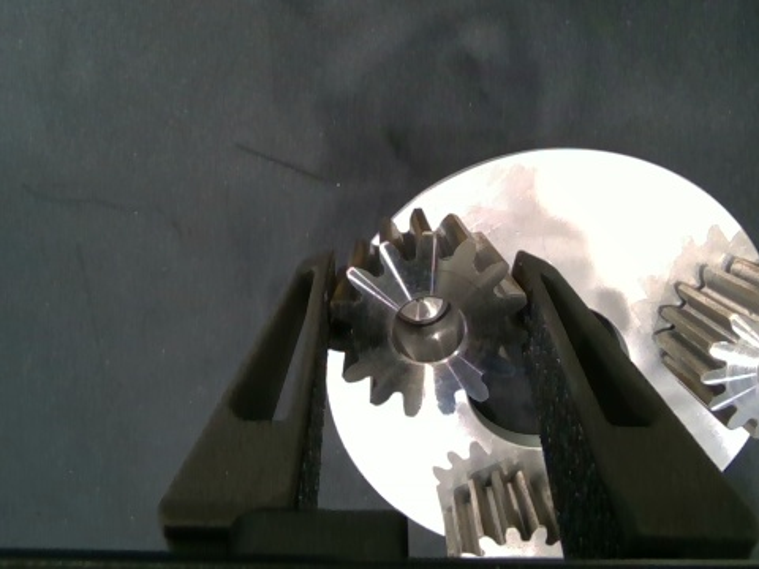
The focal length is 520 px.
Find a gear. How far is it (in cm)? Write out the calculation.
Position in the image: (434, 307)
Edges: (372, 387), (490, 245)
Size in pixels = sqrt((490 - 372)^2 + (387 - 245)^2) = 185 px
Physical size: about 4.2 cm
Distance from the camera = focal length * physical size / size in pixels = 520 * 4.2 / 185 = 11.8 cm
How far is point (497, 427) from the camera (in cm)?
17.2
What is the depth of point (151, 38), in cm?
14.1
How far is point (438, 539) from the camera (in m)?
0.188
